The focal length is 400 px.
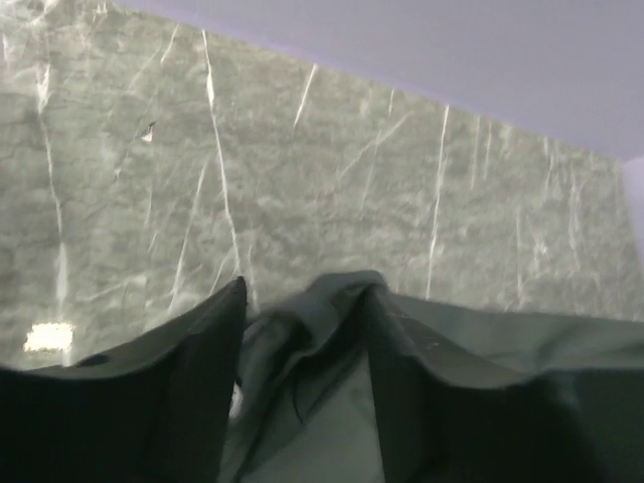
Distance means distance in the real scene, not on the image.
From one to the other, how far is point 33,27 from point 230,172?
14.1 cm

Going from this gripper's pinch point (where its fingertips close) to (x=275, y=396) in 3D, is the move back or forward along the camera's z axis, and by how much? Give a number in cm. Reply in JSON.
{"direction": "forward", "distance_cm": 9.8}

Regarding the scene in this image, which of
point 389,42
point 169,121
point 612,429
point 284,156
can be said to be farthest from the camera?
point 389,42

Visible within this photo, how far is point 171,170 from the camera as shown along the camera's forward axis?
0.25 m

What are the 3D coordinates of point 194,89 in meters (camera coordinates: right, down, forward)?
(-0.088, -0.108, 0.273)

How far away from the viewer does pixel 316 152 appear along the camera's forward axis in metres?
0.31

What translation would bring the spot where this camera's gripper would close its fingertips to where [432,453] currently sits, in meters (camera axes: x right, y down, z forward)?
(0.024, 0.016, -0.087)

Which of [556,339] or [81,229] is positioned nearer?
[81,229]

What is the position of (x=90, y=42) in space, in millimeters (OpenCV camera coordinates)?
(-146, -128, 247)

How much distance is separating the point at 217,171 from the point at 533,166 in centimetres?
36.3

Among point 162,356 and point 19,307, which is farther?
point 19,307

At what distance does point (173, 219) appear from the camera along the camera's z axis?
0.25 meters

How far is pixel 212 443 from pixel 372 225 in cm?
23.8

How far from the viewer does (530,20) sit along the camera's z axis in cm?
30.1

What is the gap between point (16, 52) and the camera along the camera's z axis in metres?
0.23

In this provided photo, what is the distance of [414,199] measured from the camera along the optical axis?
348 mm

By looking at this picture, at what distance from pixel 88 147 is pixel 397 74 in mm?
262

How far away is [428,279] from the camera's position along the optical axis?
1.100ft

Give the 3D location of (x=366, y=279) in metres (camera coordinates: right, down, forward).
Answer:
(0.036, 0.027, 0.306)

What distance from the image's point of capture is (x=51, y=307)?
20.8 centimetres

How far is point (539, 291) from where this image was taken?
1.323 feet

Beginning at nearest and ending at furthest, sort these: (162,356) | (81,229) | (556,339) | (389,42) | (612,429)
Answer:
(612,429)
(162,356)
(81,229)
(389,42)
(556,339)

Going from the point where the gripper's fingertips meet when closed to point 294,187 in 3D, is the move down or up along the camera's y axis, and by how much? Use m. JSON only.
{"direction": "up", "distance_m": 0.060}

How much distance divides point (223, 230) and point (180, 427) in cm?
19.0

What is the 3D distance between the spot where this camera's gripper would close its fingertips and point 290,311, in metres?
0.12

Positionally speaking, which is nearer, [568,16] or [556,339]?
[568,16]

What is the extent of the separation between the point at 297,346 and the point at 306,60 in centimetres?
22.9
